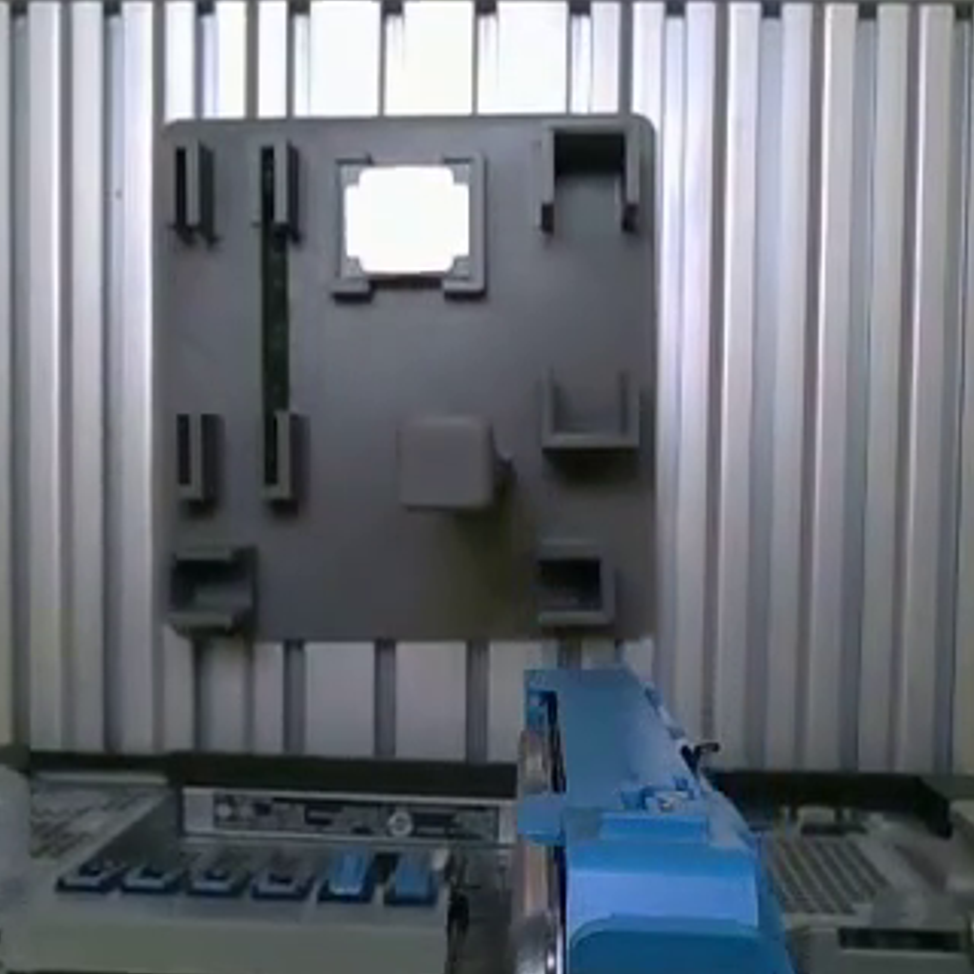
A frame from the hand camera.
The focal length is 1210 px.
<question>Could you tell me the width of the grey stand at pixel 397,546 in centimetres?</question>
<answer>Around 20.7 cm.</answer>
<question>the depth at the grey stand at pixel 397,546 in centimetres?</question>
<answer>Around 50.2 cm.</answer>
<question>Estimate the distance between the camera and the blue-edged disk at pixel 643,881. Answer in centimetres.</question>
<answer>Around 11.9 cm.</answer>
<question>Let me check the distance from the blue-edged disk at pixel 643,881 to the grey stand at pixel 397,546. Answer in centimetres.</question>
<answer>Around 39.0 cm.</answer>
